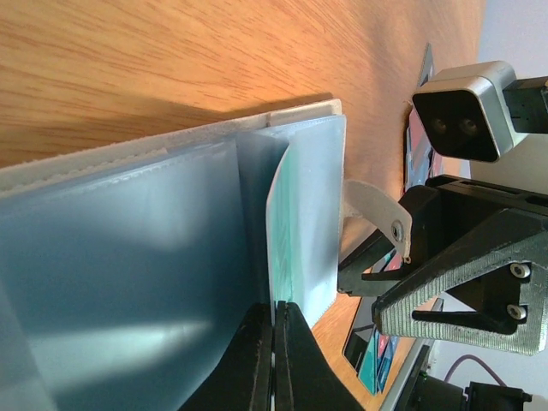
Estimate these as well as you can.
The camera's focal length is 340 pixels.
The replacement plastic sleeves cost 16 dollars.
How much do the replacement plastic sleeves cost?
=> They cost 16 dollars.
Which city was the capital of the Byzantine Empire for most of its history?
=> Constantinople was its capital for most of its history.
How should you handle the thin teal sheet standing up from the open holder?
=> I should pinch it gently near its edge and move it slowly so it doesn't bend or tear the thin plastic around it.
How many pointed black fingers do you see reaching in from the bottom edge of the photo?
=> I see two pointed black fingers there.
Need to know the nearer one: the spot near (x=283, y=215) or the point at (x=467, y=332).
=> the spot near (x=283, y=215)
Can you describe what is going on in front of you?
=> An open holder with bluish, shiny plastic pages lies on a wood-grain surface, and a thin teal sheet stands up from it near my gripper. On the right, another gripper in black and grey reaches toward the holder, with a boxy camera-like device above it. Some colourful flat items lie further back.
